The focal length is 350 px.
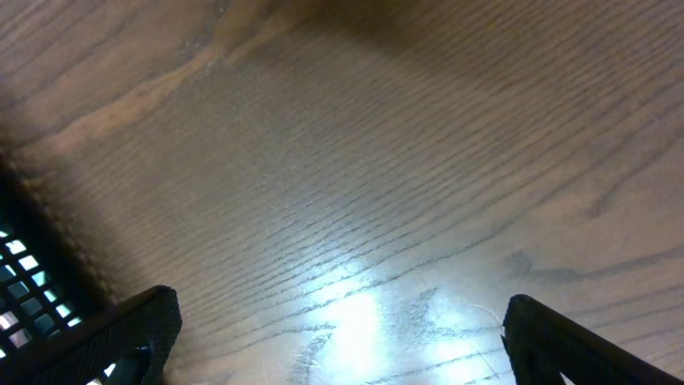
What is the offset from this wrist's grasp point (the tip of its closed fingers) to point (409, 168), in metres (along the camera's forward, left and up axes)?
(0.111, -0.042, 0.048)

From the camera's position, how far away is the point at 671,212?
0.646 ft

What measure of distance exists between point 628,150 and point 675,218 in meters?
0.050

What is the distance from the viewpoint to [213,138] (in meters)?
0.213

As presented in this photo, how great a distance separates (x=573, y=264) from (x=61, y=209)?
1.094 feet

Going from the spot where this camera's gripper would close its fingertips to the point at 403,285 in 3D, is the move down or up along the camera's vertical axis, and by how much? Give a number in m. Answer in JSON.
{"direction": "down", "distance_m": 0.026}

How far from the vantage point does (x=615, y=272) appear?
0.208 meters

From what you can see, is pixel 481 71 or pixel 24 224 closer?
pixel 481 71

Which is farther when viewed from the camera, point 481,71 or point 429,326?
point 429,326

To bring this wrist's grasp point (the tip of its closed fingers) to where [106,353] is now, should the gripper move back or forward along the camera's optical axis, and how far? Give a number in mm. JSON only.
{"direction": "back", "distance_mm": 26}

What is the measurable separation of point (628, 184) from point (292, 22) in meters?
0.212

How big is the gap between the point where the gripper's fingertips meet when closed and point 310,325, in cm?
15.3

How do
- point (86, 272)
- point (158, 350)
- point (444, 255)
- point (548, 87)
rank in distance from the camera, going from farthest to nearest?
1. point (86, 272)
2. point (444, 255)
3. point (548, 87)
4. point (158, 350)

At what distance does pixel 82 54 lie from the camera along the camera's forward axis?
20.8cm

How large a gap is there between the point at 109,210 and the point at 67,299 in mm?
65

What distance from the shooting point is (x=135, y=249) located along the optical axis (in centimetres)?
23.5

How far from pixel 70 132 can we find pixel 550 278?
31.7 centimetres

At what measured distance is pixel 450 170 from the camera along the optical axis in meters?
0.204

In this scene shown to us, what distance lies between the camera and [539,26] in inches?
7.18

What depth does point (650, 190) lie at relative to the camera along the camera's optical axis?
0.195 meters

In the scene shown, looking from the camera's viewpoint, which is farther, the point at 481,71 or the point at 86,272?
the point at 86,272

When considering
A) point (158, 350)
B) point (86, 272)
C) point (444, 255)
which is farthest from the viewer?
point (86, 272)

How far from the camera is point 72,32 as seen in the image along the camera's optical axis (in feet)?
0.676

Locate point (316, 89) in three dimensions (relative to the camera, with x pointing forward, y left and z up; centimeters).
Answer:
(20.0, 1.3, 5.9)

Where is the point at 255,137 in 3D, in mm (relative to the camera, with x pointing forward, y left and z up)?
(210, 50, 32)

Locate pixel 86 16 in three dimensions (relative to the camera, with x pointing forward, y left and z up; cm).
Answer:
(20.3, 15.0, 10.3)

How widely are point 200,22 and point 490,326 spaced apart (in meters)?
0.257
